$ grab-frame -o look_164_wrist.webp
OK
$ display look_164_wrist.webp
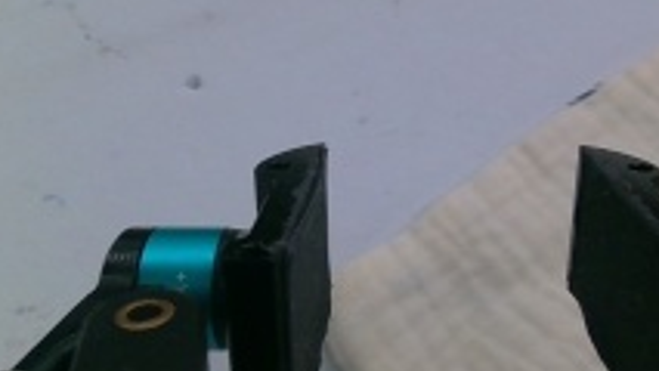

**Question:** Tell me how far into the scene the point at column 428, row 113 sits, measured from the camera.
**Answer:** 22.5 centimeters

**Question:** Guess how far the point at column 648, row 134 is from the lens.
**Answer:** 22.1 centimeters

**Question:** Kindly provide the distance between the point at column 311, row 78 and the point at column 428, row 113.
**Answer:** 4.2 centimeters

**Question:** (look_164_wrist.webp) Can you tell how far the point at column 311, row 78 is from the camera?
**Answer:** 23.3 centimeters

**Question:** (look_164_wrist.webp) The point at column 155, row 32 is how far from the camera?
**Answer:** 24.5 centimeters

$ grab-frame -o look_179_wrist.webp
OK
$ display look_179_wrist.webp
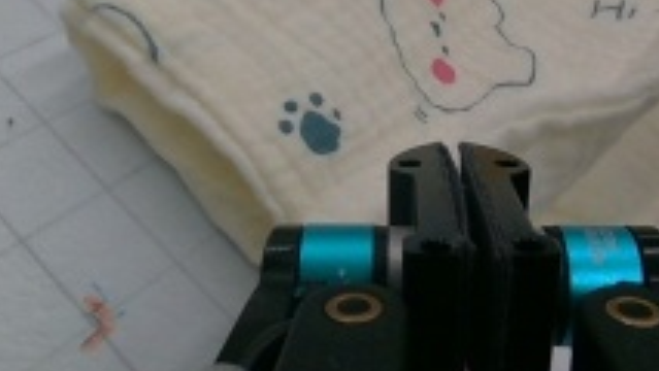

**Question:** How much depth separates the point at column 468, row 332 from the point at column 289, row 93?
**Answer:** 7.6 centimeters

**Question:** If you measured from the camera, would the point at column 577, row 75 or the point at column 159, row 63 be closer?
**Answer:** The point at column 159, row 63

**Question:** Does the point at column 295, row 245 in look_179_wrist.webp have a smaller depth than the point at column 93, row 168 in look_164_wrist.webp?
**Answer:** Yes

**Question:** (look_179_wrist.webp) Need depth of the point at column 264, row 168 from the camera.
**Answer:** 13.5 centimeters

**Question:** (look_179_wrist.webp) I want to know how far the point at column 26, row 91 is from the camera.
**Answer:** 16.5 centimeters

